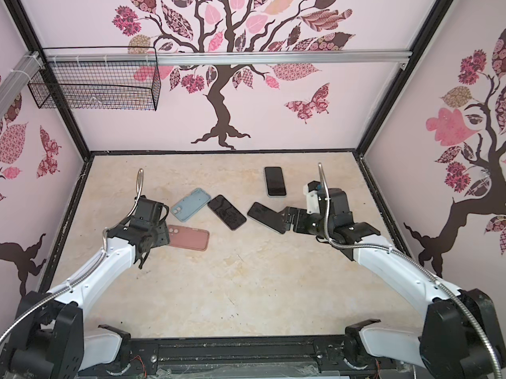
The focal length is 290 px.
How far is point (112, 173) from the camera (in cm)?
117.2
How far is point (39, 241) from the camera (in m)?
0.948
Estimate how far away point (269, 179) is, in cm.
114.7
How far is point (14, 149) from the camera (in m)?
0.830
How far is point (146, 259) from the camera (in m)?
0.755
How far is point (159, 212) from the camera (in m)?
0.712
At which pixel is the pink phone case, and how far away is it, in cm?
(275, 185), 114.0 cm
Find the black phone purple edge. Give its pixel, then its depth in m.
(232, 221), 1.001 m
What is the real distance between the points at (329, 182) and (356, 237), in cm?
56.9
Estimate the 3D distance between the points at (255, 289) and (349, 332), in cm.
27.1
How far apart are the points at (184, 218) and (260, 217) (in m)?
0.269
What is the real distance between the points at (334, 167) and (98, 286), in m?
1.009
